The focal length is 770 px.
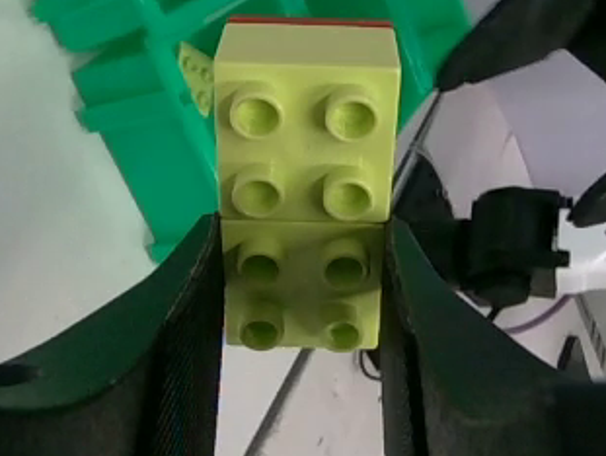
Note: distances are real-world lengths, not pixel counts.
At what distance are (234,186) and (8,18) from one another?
30.5 cm

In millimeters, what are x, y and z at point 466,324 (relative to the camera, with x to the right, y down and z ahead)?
(20, 11, 93)

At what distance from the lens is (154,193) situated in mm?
429

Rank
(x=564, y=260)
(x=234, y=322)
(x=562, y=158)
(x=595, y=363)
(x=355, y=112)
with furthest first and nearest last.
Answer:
(x=595, y=363), (x=562, y=158), (x=564, y=260), (x=355, y=112), (x=234, y=322)

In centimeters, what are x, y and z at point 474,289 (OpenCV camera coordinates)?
(13.3, 4.7, 59.4)

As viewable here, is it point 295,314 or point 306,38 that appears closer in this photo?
point 295,314

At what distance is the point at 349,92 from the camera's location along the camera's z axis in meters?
0.121

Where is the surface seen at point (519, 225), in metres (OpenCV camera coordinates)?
(0.163, -0.003, 0.572)

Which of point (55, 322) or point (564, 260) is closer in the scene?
point (55, 322)

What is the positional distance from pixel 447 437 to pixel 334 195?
0.100 meters

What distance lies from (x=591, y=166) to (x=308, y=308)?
0.856 m

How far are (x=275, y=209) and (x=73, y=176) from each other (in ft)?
0.996

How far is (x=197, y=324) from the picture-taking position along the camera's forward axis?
95 mm

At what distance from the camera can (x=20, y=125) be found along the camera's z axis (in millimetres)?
387

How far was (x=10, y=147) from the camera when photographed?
1.256ft

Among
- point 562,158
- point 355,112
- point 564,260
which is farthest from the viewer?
point 562,158

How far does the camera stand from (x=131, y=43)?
0.380 meters

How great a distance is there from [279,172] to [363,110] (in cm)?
1.8

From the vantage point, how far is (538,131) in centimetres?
87.2

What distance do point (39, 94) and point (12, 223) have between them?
0.224 feet

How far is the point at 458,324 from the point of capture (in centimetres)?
9.2

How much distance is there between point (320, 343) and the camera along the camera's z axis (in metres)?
0.088

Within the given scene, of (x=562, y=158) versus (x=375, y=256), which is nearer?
(x=375, y=256)
